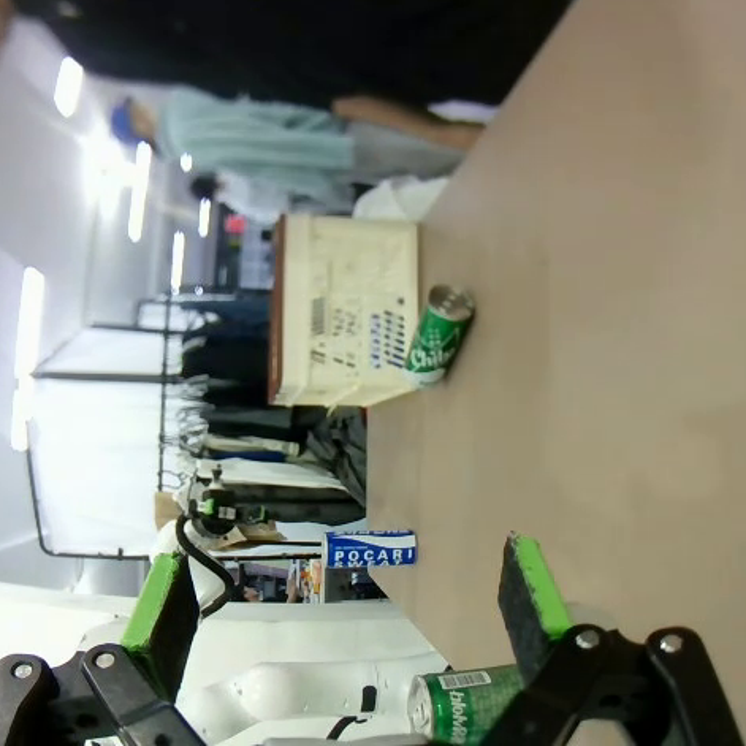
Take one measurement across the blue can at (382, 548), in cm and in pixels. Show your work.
Real size ≈ 13.2 cm
Edges: (323, 551), (415, 547)
Apparent size = √((415 − 323)² + (551 − 547)²) = 92 px
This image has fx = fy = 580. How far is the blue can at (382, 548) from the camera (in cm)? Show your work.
Distance from the camera = focal length × real size / apparent size = 580 × 13.2 / 92 = 83.2 cm
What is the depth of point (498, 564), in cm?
52.4
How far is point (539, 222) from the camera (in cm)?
46.8
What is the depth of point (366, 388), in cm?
86.7
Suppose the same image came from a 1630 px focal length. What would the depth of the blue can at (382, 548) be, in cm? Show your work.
Distance from the camera = focal length × real size / apparent size = 1630 × 13.2 / 92 = 233.9 cm
